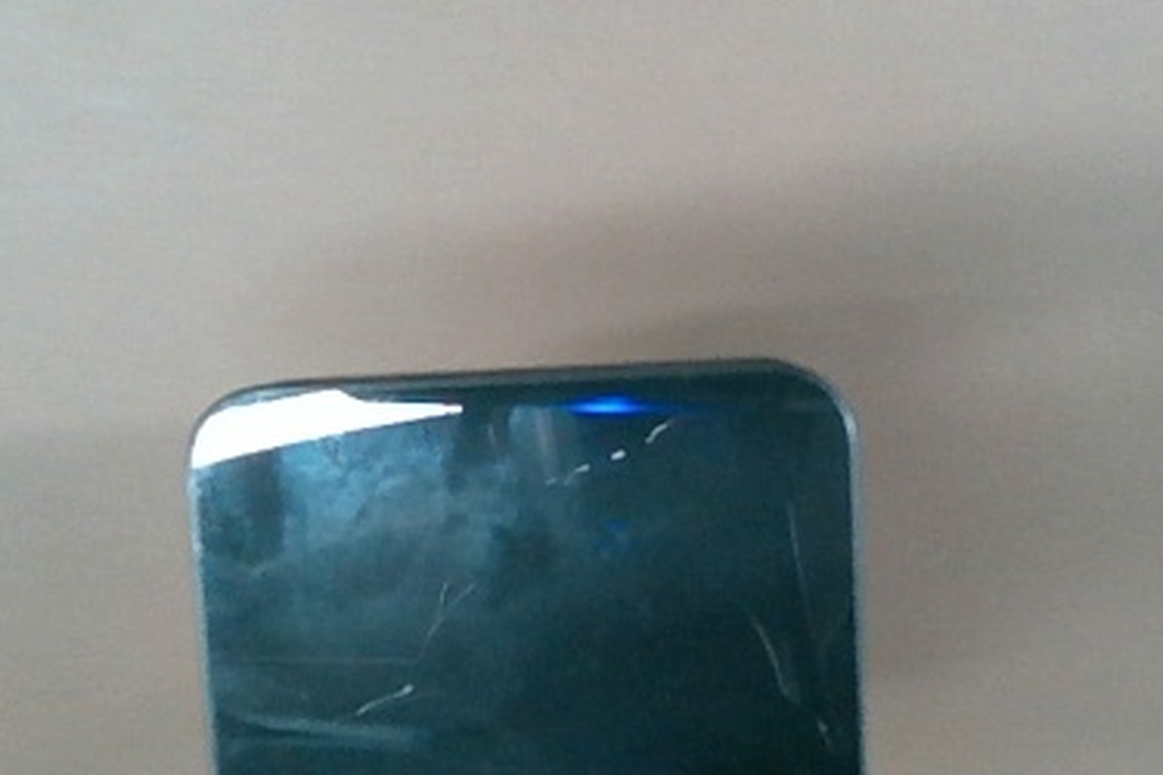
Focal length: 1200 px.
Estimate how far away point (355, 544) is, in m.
0.13
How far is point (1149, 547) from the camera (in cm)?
28.4
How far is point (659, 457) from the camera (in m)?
0.13
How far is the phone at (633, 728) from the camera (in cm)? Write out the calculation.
Physical size: about 7.2 cm
Opposite edges: (215, 749), (859, 718)
Apparent size = sqrt((859 - 215)^2 + (749 - 718)^2) = 645 px
Depth = focal length * physical size / apparent size = 1200 * 7.2 / 645 = 13.4 cm
